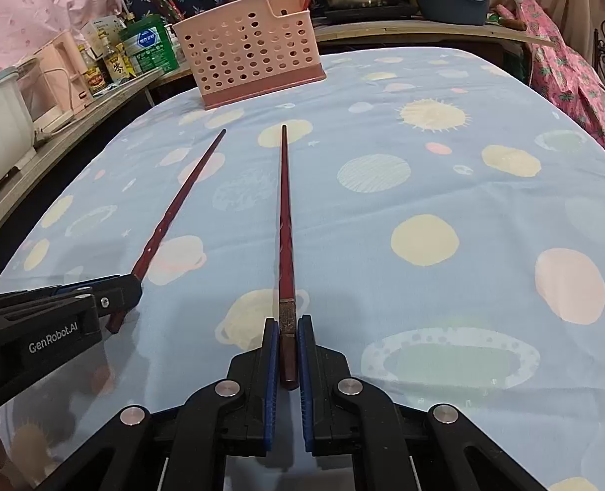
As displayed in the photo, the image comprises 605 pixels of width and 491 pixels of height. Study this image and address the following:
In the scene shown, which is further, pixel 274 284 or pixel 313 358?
pixel 274 284

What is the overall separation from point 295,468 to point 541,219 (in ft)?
0.578

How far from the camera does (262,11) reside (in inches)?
12.43

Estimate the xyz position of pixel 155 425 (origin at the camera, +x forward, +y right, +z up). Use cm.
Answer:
(6.5, -3.9, -4.8)

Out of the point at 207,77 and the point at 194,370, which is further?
the point at 207,77

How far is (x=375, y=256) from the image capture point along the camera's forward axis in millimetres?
150

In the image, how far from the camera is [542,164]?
0.555ft

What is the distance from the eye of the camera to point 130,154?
36.1cm

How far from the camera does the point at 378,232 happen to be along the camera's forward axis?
161mm

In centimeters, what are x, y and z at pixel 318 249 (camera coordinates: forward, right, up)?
(16.2, 0.8, -0.2)

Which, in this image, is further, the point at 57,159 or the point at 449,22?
the point at 449,22

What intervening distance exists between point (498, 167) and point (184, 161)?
27.8 cm

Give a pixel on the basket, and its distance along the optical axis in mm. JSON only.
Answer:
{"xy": [253, 53], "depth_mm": 359}

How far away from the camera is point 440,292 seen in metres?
0.127

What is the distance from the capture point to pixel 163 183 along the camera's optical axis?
26.5 cm

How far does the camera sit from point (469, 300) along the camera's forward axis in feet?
0.392

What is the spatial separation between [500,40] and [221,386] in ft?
3.285

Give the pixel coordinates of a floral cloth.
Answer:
(571,84)

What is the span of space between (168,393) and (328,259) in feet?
0.335
